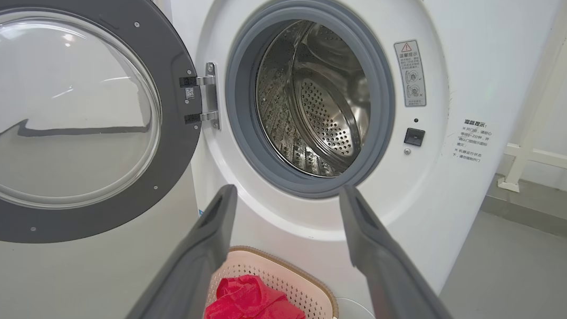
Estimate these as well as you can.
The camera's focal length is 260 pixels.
**What is the distance between the camera and the red clothes @ (x=253, y=309)? Use a full sentence.**
Measured from the camera, the red clothes @ (x=253, y=309) are 17.1 in away.

**Depth comparison between the cream railing @ (x=538, y=109) and point (x=262, y=248): which is farther? Use a full sentence.**
Of the cream railing @ (x=538, y=109) and point (x=262, y=248), the one sitting further away is the cream railing @ (x=538, y=109).

**Estimate how far from the lens the washing machine @ (x=449, y=25) is. Use a full sentence.**
The distance between the lens and the washing machine @ (x=449, y=25) is 11.0 in.

